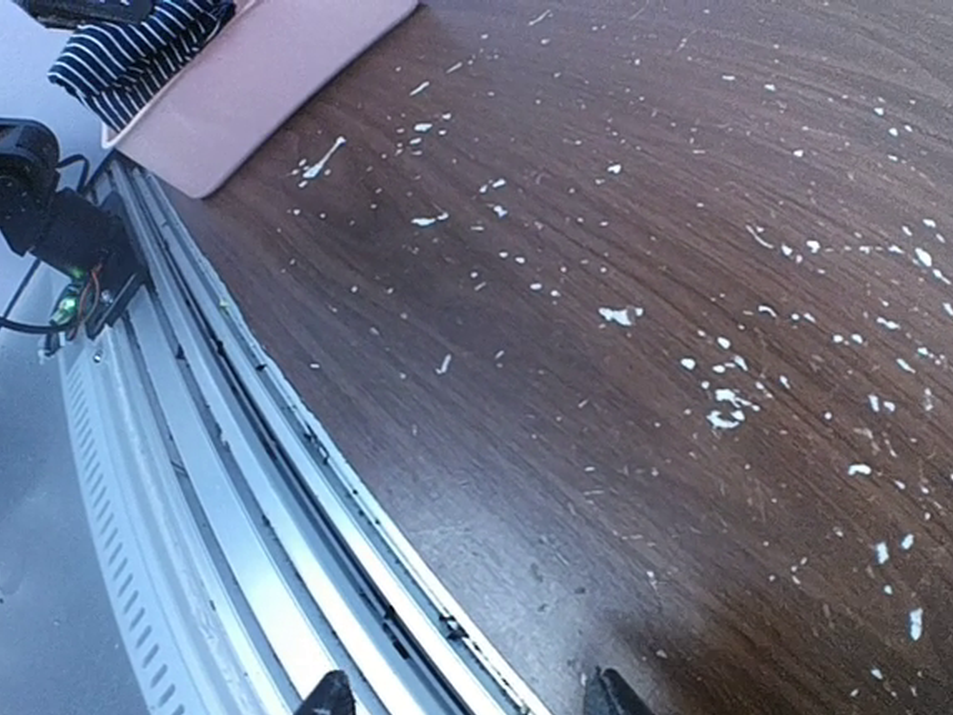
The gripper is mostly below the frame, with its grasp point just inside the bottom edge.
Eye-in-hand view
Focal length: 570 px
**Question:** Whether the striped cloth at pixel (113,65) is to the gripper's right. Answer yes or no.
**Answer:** No.

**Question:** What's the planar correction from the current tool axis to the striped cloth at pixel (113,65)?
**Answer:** 0.202 metres to the left and 0.165 metres up.

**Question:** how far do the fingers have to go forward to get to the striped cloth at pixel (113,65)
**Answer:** Approx. 0.238 metres.

